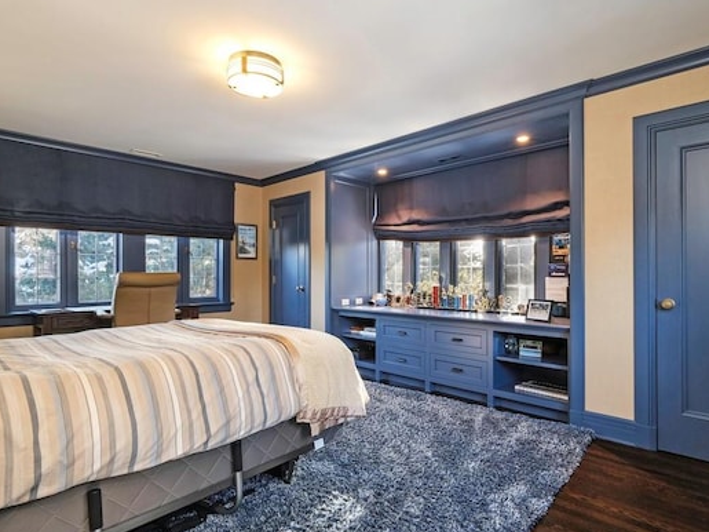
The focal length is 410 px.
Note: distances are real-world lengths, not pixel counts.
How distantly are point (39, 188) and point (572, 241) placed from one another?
4682mm

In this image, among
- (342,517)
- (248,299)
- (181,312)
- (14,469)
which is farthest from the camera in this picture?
(248,299)

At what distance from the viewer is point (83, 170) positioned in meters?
4.17

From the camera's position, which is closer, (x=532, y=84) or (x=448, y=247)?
(x=532, y=84)

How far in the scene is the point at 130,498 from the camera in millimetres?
1502

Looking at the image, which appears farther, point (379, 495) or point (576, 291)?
point (576, 291)

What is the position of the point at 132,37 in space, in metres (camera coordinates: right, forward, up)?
(-1.22, 2.27, 1.25)

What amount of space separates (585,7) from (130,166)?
4342 mm

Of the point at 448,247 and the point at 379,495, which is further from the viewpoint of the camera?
the point at 448,247

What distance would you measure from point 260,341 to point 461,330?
2.12 meters

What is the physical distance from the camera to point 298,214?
17.0 feet

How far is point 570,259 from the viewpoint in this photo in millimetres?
2945

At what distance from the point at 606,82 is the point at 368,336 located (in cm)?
304

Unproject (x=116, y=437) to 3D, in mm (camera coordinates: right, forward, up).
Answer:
(-812, 1375, -585)

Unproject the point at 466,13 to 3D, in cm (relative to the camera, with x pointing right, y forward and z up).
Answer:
(55, 208, 126)

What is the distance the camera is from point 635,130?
2690 millimetres

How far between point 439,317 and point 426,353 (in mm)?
387

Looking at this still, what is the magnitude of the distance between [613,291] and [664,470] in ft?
3.54

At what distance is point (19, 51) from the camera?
2.39 m

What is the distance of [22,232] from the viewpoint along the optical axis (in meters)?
3.88

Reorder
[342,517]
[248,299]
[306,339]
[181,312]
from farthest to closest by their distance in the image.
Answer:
[248,299]
[181,312]
[306,339]
[342,517]

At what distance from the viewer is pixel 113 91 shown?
9.60 feet

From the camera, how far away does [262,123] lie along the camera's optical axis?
3.59 meters
